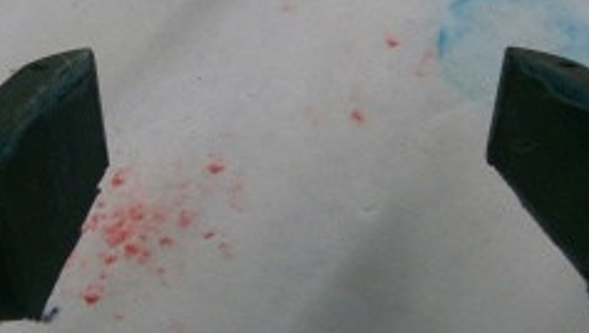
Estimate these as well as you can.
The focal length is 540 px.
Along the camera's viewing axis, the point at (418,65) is seventeen centimetres out.
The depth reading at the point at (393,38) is eighteen centimetres.
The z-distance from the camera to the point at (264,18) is nineteen centimetres.
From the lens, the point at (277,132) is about seventeen centimetres away.
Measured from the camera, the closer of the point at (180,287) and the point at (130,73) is the point at (180,287).
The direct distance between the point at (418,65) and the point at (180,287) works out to ten centimetres.
